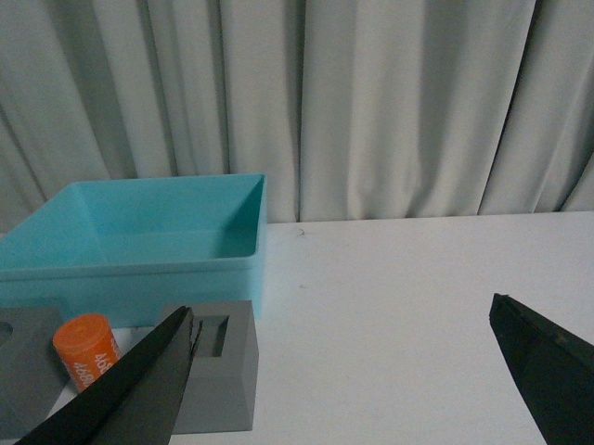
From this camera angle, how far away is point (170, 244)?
0.605 m

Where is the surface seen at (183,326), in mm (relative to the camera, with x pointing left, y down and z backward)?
(29, 25, -93)

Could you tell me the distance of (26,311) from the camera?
1.178ft

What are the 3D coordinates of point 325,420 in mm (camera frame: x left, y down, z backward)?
(-26, 180, -341)

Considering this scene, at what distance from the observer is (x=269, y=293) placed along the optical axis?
495 mm

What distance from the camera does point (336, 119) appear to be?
539mm

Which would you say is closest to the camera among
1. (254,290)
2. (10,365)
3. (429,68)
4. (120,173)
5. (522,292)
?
(10,365)

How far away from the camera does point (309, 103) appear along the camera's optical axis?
0.527 m

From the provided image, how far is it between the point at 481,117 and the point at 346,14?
254 mm

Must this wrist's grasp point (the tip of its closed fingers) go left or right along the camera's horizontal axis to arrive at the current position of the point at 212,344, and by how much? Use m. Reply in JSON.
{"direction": "left", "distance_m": 0.085}

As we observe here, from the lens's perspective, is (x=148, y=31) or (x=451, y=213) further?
(x=451, y=213)

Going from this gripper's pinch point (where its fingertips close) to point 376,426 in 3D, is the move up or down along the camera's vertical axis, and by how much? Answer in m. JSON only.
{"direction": "down", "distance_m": 0.160}

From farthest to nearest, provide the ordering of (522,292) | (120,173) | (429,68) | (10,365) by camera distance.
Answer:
(120,173), (429,68), (522,292), (10,365)

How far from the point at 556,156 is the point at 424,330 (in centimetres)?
39.4

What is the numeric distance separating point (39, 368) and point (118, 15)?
419 millimetres

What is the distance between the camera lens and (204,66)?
50.3 cm

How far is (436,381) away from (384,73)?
1.324 feet

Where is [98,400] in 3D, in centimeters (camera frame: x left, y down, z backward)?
(3.6, 3.1, -6.6)

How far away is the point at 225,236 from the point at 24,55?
14.66 inches

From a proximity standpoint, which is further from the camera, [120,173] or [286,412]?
[120,173]

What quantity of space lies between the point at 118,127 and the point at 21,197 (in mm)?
224

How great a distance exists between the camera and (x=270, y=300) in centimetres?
48.2

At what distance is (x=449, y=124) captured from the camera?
0.557 m

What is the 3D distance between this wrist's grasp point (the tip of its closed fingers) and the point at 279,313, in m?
0.373

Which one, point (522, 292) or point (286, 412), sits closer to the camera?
point (286, 412)

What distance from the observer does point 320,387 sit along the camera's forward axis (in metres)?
0.372

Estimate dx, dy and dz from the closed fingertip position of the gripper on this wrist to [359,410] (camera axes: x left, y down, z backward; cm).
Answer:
(-5.1, 15.2, -24.9)
